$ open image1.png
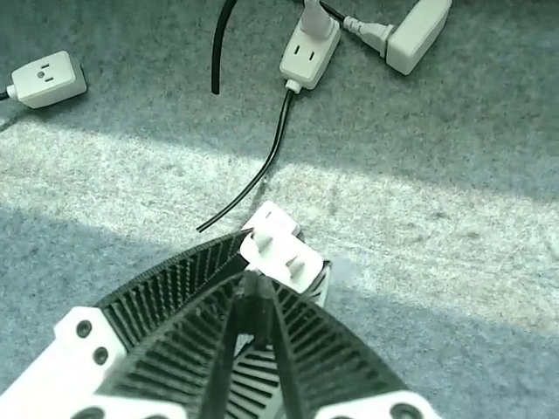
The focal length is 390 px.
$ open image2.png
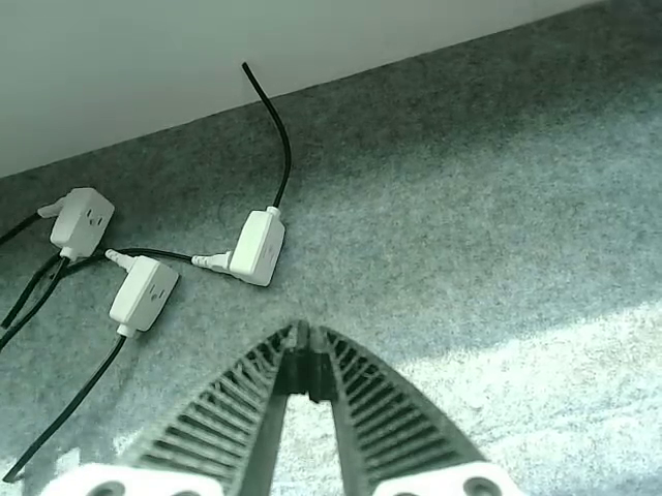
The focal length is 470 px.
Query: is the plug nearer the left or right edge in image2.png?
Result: left
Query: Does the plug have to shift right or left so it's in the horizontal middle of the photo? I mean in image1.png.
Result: right
